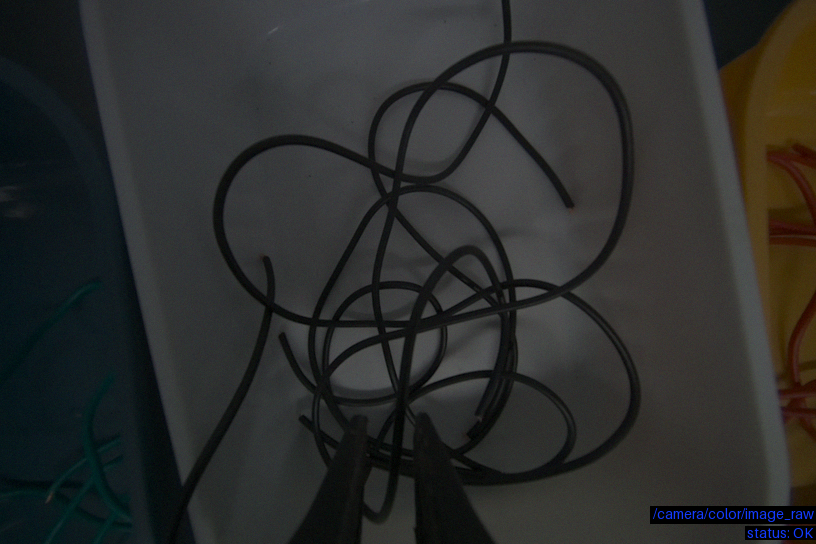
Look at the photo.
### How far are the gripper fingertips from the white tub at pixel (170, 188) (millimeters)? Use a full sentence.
The white tub at pixel (170, 188) lies roughly 97 millimetres from the fingertips.

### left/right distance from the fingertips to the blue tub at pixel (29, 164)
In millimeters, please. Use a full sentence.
The left/right gap between the gripper fingers and the blue tub at pixel (29, 164) measures 155 millimetres left.

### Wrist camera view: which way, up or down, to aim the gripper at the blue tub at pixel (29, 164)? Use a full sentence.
To aim directly at the blue tub at pixel (29, 164), the end effector must shift, in its own camera frame, up.

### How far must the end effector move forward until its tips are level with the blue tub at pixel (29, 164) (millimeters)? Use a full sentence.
Measured along the approach axis, the fingertips are short of the blue tub at pixel (29, 164) by 77 millimetres.

